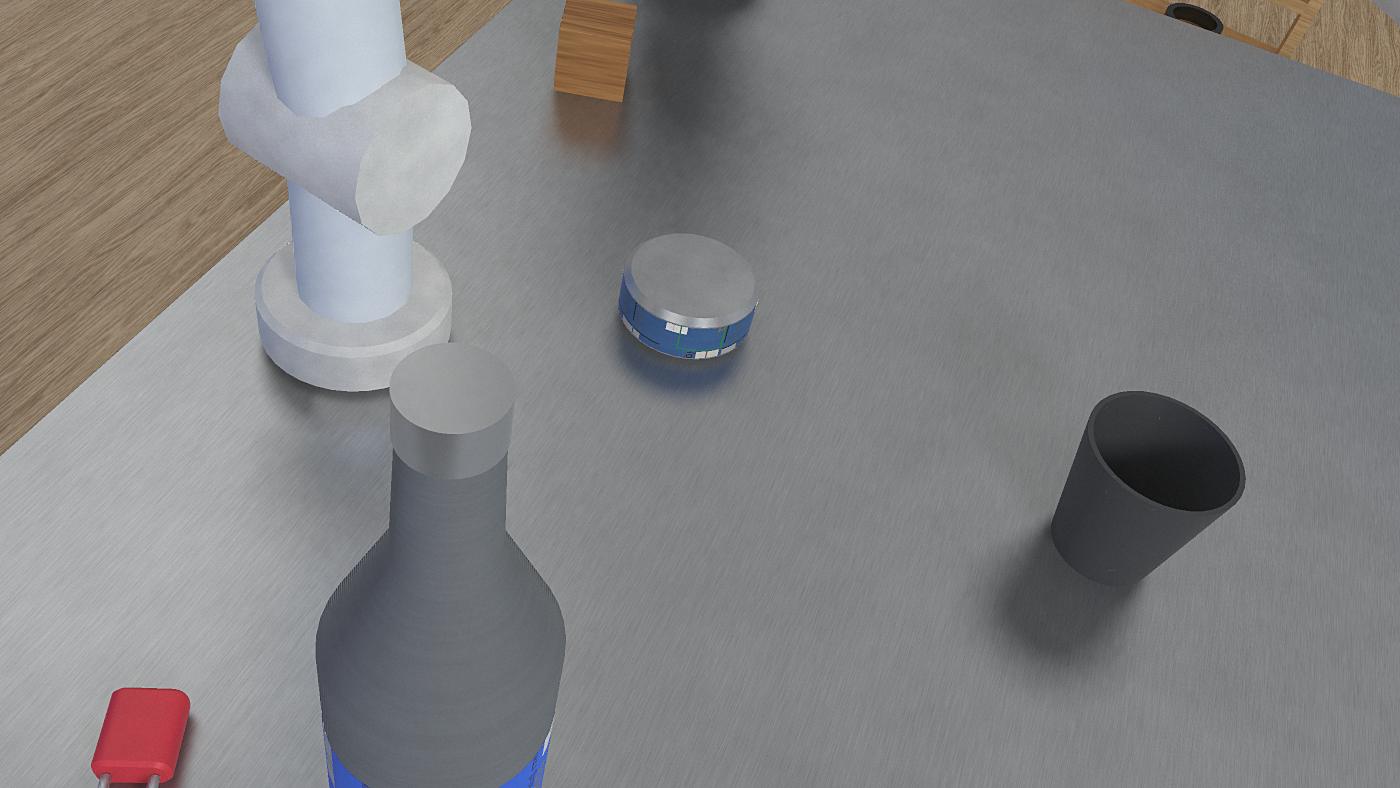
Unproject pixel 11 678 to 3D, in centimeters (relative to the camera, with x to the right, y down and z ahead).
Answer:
(-30.3, 12.5, 53.2)

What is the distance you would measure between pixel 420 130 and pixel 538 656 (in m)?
0.32

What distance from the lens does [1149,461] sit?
68.8 centimetres

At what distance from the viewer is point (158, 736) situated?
19.97 inches

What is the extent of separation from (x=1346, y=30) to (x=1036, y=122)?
264.7 centimetres

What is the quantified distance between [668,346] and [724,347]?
0.04 metres

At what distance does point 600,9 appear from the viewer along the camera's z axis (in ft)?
2.95

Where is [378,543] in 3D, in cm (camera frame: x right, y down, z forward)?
(-9.2, 4.3, 34.4)

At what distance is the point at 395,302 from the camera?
0.67 meters

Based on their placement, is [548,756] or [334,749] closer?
[334,749]

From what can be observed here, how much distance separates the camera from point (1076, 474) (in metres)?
0.65

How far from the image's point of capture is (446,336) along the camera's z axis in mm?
701

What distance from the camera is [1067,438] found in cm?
75.2

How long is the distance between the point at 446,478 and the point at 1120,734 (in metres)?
0.45

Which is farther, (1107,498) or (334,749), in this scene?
(1107,498)

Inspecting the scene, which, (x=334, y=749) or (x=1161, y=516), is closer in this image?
(x=334, y=749)

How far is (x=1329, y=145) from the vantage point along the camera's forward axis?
3.472 ft
